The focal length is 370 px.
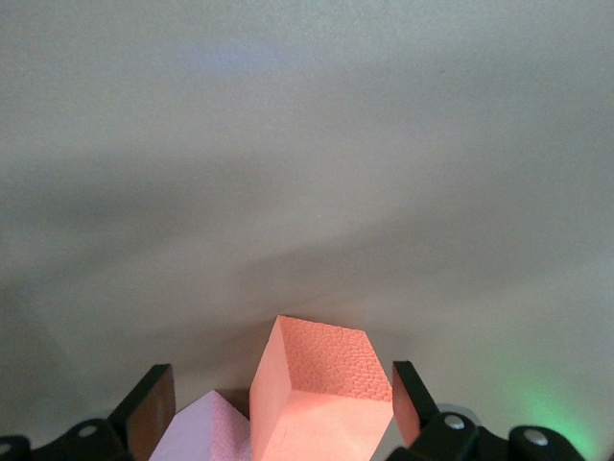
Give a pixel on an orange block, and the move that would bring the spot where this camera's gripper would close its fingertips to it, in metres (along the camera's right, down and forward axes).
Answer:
(321, 403), offset (0.017, 0.022, 0.011)

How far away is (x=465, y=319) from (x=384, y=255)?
0.082 meters

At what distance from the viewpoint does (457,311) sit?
0.245 m

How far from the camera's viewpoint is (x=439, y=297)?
237mm

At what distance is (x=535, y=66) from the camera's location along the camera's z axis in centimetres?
19.1

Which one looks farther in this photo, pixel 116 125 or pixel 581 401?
pixel 581 401

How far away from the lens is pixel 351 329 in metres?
0.232

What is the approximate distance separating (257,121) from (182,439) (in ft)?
0.621

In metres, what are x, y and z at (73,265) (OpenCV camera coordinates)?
(-0.121, 0.017, 0.189)

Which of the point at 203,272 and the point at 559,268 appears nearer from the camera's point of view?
the point at 203,272

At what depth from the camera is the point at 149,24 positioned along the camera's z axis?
0.513ft

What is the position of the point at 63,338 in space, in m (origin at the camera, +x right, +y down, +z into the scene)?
(-0.137, 0.059, 0.205)

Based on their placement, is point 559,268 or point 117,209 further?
point 559,268

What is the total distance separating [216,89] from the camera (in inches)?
6.70

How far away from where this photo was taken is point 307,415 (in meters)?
0.176

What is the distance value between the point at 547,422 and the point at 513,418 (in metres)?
0.034

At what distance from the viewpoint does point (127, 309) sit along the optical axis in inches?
8.02

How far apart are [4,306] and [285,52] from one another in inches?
7.57
